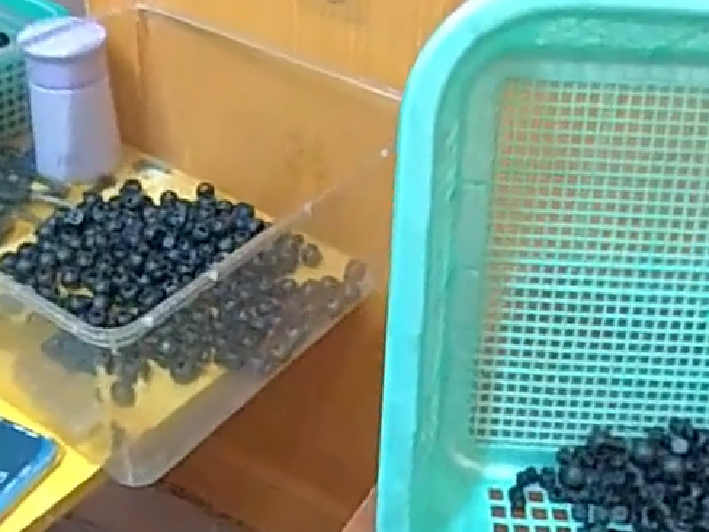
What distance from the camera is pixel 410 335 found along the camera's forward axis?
39.7cm

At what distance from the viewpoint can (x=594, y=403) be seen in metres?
0.509

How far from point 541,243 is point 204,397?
0.801ft

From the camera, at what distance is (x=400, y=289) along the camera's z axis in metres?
0.390

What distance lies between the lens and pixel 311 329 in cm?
64.5

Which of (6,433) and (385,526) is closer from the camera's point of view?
(385,526)

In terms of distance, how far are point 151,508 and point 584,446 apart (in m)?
0.644

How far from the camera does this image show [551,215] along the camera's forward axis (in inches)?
19.10

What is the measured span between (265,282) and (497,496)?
0.851 ft

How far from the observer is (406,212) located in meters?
0.381

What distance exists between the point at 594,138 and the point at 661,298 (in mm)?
95

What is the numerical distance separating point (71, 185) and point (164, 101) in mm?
109

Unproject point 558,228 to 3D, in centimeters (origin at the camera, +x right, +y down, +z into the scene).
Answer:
(10.7, -2.0, 48.7)

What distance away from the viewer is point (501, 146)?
47.3 cm

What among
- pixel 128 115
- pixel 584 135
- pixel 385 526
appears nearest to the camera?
pixel 385 526

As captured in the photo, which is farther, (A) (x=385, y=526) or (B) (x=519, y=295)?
(B) (x=519, y=295)

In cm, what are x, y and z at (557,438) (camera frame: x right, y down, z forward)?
(11.1, 9.4, 51.2)

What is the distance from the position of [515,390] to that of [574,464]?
5.1cm

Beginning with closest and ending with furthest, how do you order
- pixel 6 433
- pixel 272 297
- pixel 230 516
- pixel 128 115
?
pixel 6 433, pixel 272 297, pixel 128 115, pixel 230 516

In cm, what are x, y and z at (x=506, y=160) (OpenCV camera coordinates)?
(7.8, -5.5, 47.6)

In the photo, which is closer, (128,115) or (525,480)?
(525,480)

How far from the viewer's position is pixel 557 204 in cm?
48.3

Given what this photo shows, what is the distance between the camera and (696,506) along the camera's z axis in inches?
18.97
